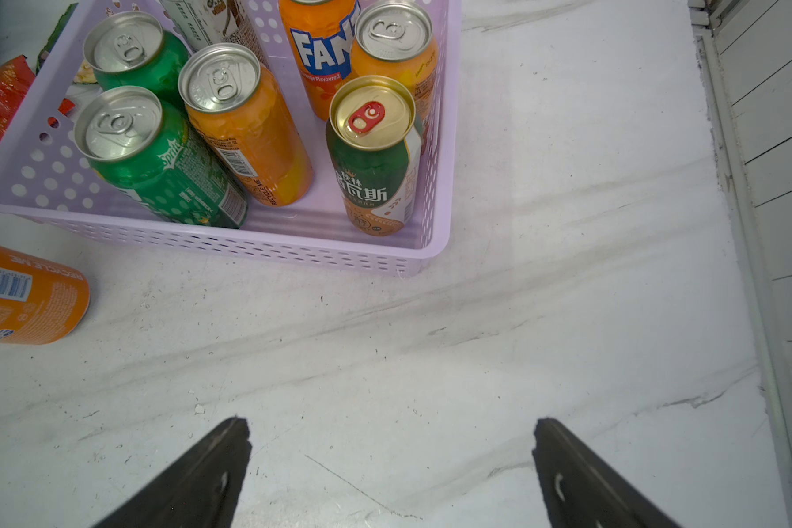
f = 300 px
**What's the camera depth reading for the orange can @ 239,115?
A) 9cm
B) 19cm
C) 41cm**
B

**What's the camera depth reading for the dark green can @ 145,150?
A) 6cm
B) 33cm
C) 18cm
D) 10cm**
C

**What's the camera depth reading for the lilac basket @ 42,197?
A) 12cm
B) 24cm**
B

**wrist camera vertical offset from the gripper axis to the orange can @ 239,115
A) 8cm up
B) 8cm down**
A

**so is the dark green can @ 145,150 left of the tool tip or what
A) Yes
B) No**
A

**Is the target, the lilac basket @ 42,197, left or right of where the fingers are?
A) left
B) right**
A

**My camera shows the lilac basket @ 42,197; should I move up or down in this frame to point straight at it?
A) up
B) down**
A

**The gripper needs to line up with the orange can @ 239,115; what side-to-side move does that take?
A) 10cm to the right
B) 10cm to the left**
B

